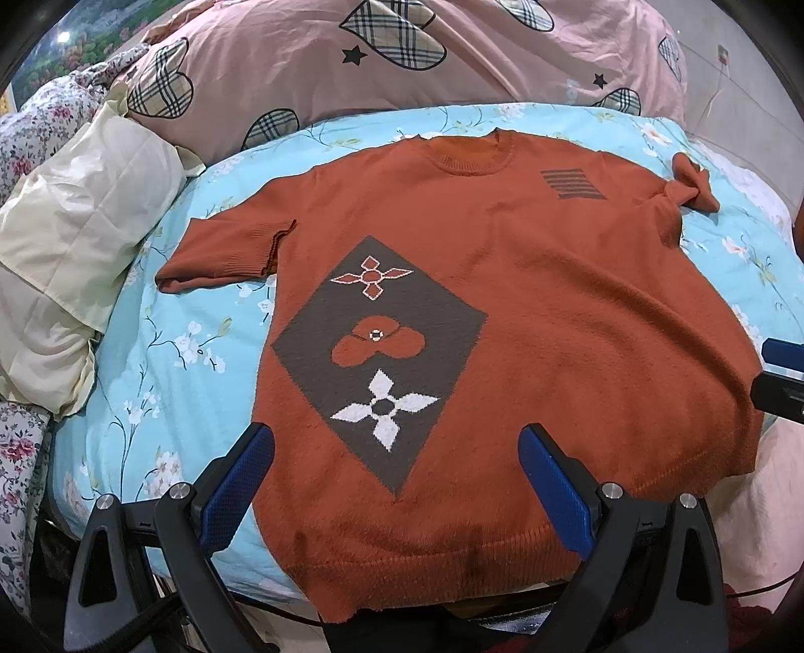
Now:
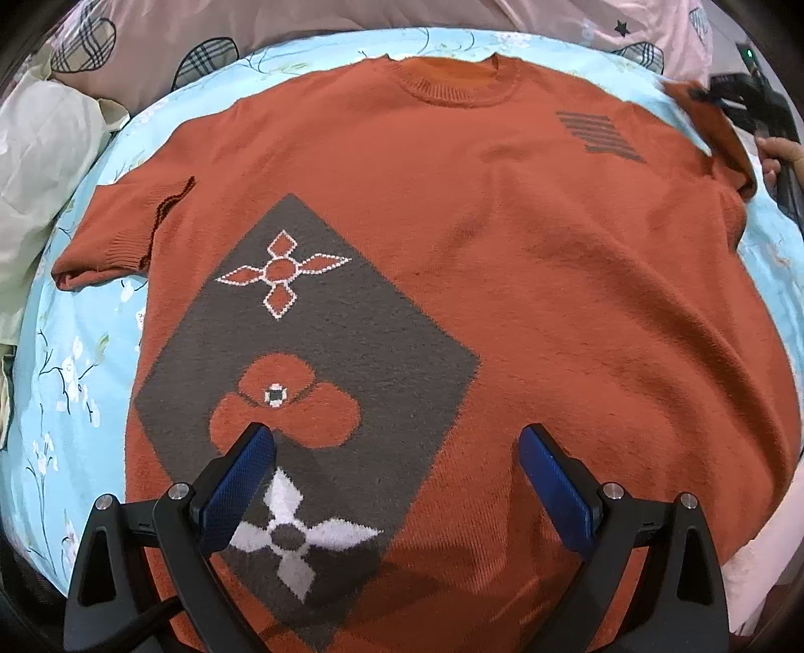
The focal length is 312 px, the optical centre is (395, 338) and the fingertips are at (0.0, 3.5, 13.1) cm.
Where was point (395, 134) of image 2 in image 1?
[431, 199]
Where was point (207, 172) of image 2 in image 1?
[305, 218]
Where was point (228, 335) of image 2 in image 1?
[343, 307]
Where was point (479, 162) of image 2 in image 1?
[486, 215]
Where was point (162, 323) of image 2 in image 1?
[293, 301]
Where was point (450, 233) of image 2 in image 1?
[469, 257]
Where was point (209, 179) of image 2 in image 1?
[309, 222]
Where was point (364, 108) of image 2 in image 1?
[408, 181]
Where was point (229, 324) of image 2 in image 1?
[343, 302]
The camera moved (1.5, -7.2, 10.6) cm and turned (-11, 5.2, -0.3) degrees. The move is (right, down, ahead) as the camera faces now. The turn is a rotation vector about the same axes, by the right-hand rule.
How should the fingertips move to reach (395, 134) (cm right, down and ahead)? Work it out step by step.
In image 1: (431, 199)
Lens distortion: too large to triangulate
Estimated depth: about 19.6 cm
Right of the camera: about 0.0 cm
Down from the camera: about -15.1 cm
Offset = (right, down, depth) - fingertips = (0.0, -15.1, 19.6) - (0.0, 3.5, 13.1) = (0.0, -18.6, 6.5) cm
If I closed now, would that point be between the fingertips? no
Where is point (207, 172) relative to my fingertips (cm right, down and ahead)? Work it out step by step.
In image 1: (305, 218)
Lens distortion: too large to triangulate
Estimated depth: about 19.1 cm
Right of the camera: about -15.1 cm
Down from the camera: about -13.4 cm
Offset = (right, down, depth) - fingertips = (-15.1, -13.4, 19.1) - (0.0, 3.5, 13.1) = (-15.1, -16.9, 6.0) cm
If I closed now, would that point be between the fingertips? no
